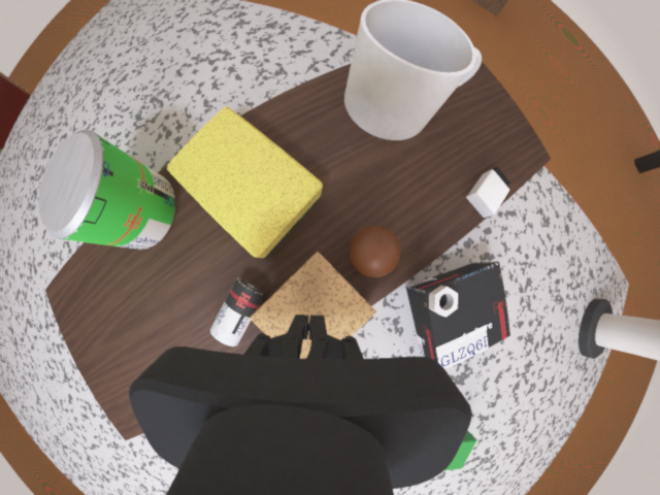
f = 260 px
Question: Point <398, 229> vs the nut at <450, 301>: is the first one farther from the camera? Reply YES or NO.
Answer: YES

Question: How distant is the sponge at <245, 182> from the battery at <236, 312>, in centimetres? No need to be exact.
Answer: 10

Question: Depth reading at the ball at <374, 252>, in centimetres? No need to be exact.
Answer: 18

